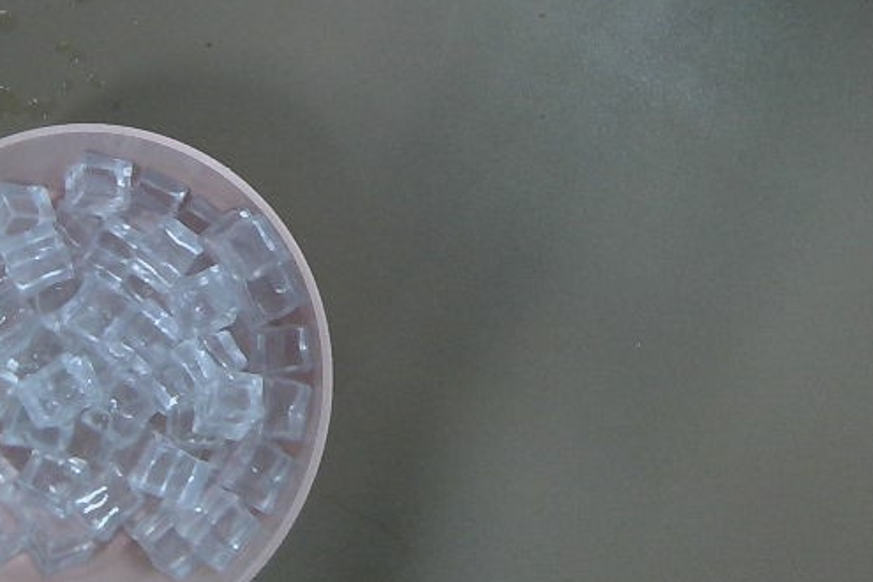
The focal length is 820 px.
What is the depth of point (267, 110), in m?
0.419
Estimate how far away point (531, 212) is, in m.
0.404
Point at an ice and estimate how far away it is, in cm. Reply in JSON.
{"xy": [99, 180], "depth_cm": 35.1}
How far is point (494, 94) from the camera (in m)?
0.414
